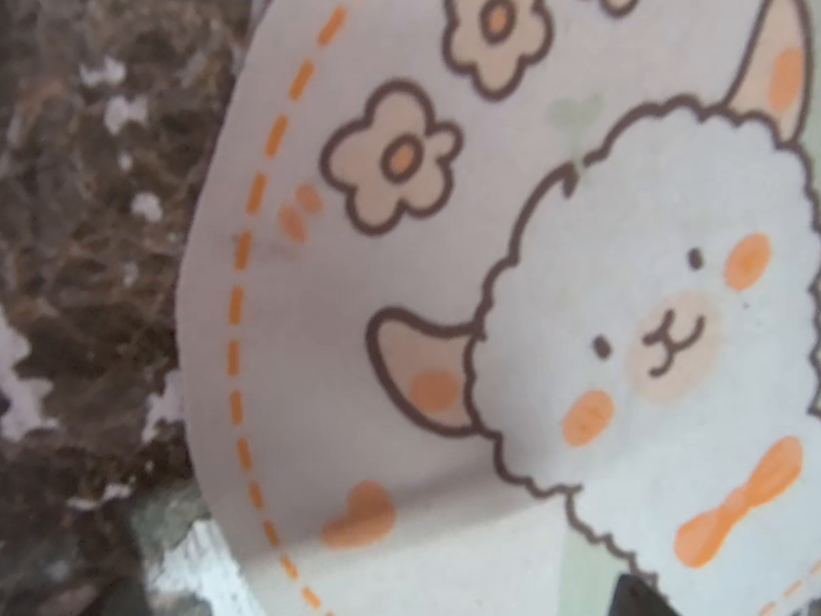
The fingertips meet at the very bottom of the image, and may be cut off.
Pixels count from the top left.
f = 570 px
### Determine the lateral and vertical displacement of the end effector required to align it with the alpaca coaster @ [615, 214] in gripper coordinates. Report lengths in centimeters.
4 cm to the right, 5 cm up

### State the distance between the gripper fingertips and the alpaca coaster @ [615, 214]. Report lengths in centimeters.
approximately 7 cm

